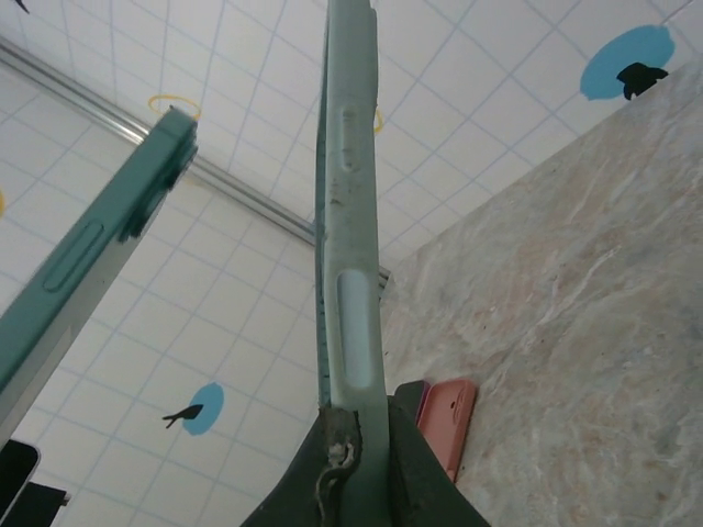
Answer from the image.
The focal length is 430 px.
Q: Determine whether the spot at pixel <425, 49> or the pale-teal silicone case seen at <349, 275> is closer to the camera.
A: Closer: the pale-teal silicone case seen at <349, 275>
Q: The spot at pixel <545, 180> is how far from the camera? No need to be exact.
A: Close to 51 centimetres.
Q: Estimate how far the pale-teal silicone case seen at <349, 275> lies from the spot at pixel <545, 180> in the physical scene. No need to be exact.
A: About 50 centimetres.
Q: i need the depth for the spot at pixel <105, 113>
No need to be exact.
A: Maybe 77 centimetres.
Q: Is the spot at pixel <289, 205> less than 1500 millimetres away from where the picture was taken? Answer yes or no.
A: Yes
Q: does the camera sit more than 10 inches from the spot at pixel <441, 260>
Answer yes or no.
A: Yes
